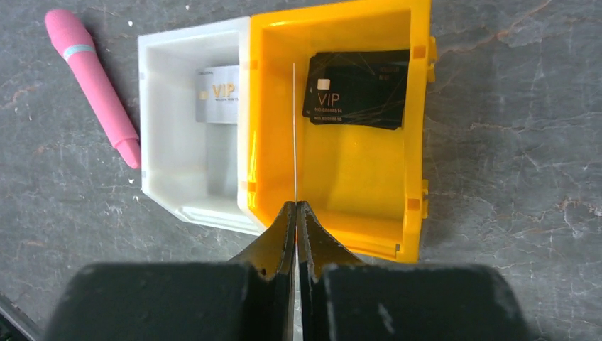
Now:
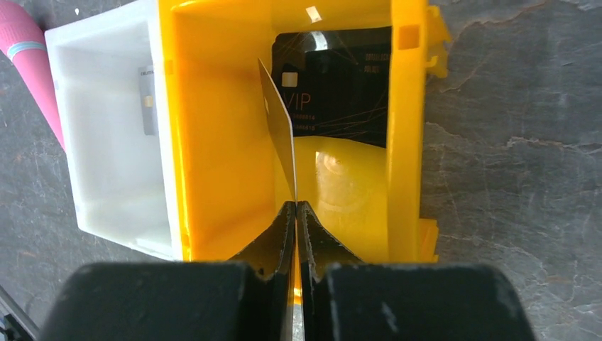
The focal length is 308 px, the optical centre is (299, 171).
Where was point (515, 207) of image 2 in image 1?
[475, 169]
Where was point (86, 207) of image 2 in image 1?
[151, 173]
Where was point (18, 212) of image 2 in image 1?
[28, 202]
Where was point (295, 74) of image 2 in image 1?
[328, 80]
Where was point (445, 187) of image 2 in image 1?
[430, 158]
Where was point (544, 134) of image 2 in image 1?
[492, 121]
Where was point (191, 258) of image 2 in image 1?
[255, 199]
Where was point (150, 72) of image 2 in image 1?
[207, 72]
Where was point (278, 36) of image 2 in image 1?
[316, 54]
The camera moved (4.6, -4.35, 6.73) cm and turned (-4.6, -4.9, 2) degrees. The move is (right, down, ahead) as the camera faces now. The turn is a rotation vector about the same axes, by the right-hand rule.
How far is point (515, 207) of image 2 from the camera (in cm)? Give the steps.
Same point in image 1: (475, 169)
Lens distortion: small
Without the rotation = (475, 169) rotated by (4.6, 4.9, -2) degrees = (512, 136)
Disparity in y = 136 - 207 = -71 px
Pixels from centre = 136 - 171 = -35 px
Depth = (focal length · move down - pixels from centre · move ahead) / disparity = (308 · (-4.35) - (-35) · 6.73) / (-71) = (-1339.8 - (-235.55)) / (-71) = -1104.25 / (-71) = 15.6 cm
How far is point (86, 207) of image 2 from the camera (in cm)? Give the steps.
Same point in image 1: (151, 173)
Lens distortion: small
Without the rotation = (151, 173) rotated by (4.6, 4.9, -2) degrees = (182, 153)
Disparity in x = 182 - 86 = 96 px
Pixels from centre = 182 - 299 = -117 px
Depth = (focal length · move right - pixels from centre · move ahead) / disparity = (308 · 4.6 - (-117) · 6.73) / 96 = (1416.8 - (-787.41)) / 96 = 2204.21 / 96 = 23.0 cm
